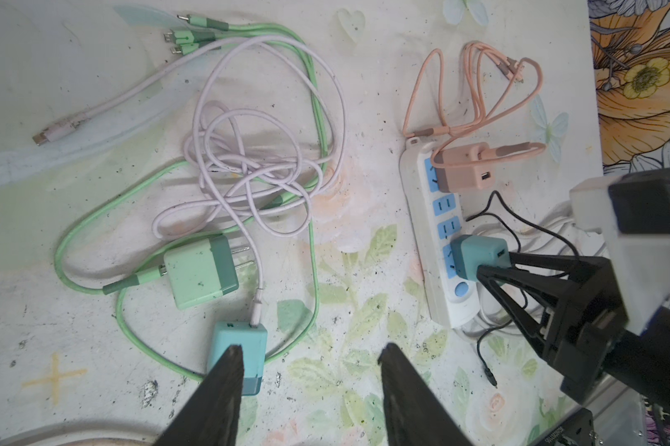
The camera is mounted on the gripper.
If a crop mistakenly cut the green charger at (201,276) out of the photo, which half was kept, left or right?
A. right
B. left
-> A
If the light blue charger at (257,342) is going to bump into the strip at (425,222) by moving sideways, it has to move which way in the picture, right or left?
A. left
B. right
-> B
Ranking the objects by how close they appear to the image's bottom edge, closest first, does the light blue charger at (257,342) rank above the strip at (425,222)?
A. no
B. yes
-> B
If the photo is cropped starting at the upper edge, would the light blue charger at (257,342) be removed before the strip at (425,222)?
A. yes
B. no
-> B
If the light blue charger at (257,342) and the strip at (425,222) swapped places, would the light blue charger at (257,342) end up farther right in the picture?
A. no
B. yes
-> B
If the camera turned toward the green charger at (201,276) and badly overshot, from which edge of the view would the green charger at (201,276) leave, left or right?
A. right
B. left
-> A
